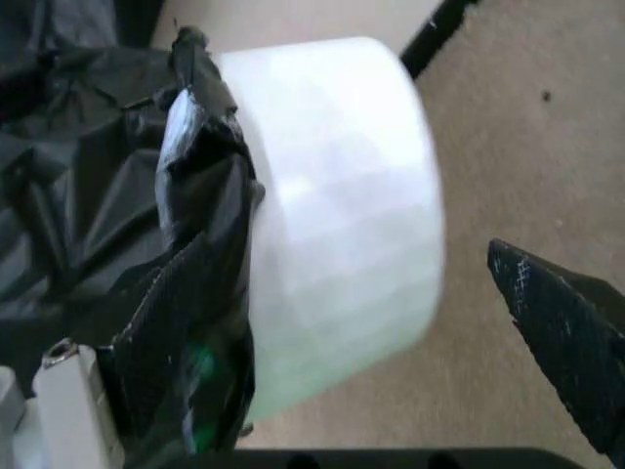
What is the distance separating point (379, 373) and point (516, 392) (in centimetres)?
20.2

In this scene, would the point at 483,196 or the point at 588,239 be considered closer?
the point at 588,239

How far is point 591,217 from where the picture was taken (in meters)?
0.351

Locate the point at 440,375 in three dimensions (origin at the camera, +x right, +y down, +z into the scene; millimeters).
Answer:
(187, 146, 445)

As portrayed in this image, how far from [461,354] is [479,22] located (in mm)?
386

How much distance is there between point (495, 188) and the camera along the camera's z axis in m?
0.438

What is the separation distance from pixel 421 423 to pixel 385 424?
2.56 inches

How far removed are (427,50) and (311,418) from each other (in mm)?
556

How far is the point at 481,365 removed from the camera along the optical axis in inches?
15.99

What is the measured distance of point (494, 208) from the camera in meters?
0.434

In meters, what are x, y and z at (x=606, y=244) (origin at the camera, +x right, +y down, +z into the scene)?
(0.321, 0.006, 0.336)

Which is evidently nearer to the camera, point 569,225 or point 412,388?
point 569,225

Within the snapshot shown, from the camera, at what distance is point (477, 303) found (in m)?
0.427

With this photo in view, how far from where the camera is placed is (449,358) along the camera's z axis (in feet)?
1.444

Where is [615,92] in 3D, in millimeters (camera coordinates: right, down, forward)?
(349, -123, 355)

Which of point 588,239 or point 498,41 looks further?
point 498,41

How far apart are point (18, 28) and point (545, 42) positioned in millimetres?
691

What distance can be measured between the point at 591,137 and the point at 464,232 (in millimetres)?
163

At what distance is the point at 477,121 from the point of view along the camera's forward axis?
1.569 feet

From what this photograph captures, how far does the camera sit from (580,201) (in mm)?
360

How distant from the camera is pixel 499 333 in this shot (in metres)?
0.399
